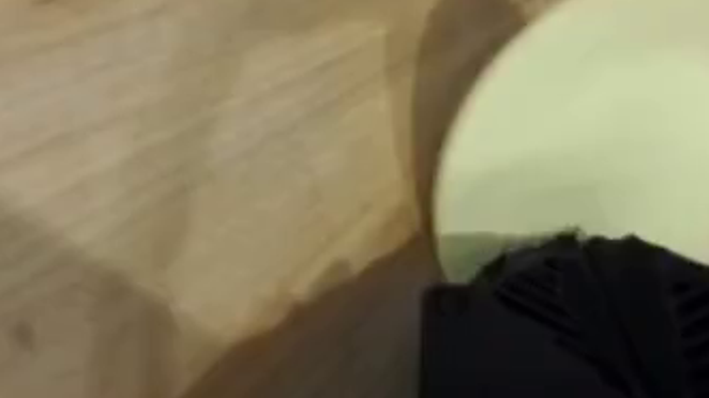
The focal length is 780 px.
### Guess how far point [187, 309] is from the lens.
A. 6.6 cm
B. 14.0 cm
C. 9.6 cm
B.

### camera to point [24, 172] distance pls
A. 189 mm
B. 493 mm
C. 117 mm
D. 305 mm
C.

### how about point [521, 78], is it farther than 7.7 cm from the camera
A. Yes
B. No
A.

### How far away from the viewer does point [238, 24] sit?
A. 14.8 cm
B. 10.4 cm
A.

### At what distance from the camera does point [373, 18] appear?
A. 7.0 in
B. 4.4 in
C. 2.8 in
A.

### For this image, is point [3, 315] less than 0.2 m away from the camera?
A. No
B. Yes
B.

